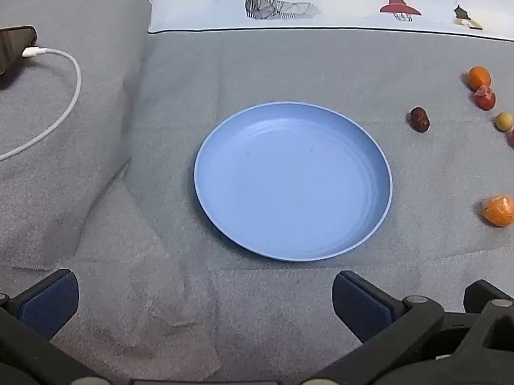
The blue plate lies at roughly 40 cm from the camera.
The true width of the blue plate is 20 cm.
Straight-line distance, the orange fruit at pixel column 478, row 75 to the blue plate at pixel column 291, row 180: 33 cm.
